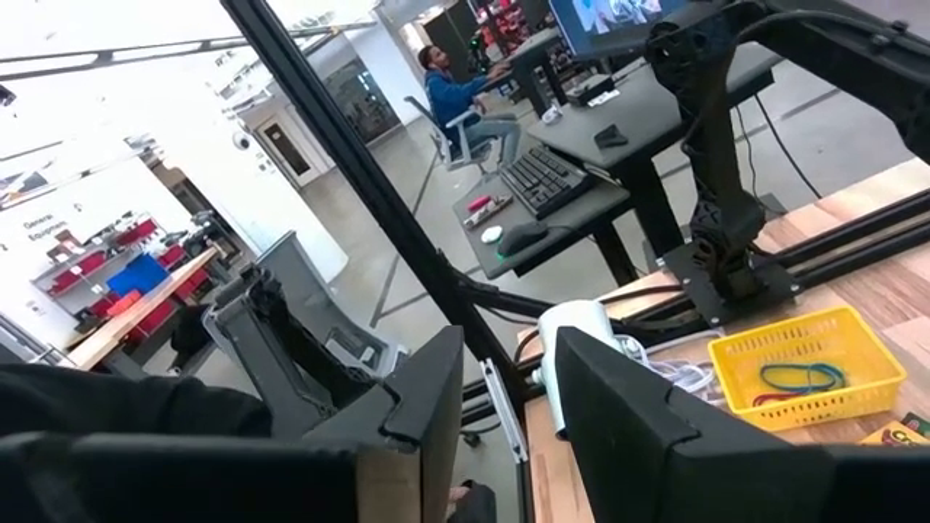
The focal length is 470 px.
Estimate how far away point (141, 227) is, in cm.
443.0
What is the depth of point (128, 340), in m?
3.36
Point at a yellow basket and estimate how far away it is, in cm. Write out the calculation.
Location: (829, 336)
Edge pixels: (796, 317), (822, 420)
Size in the image = sqrt((822 - 796)^2 + (420 - 317)^2) = 106 px
Physical size ≈ 11.7 cm
Distance = focal length * physical size / size in the image = 470 * 11.7 / 106 = 51.9 cm
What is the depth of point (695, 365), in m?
0.62
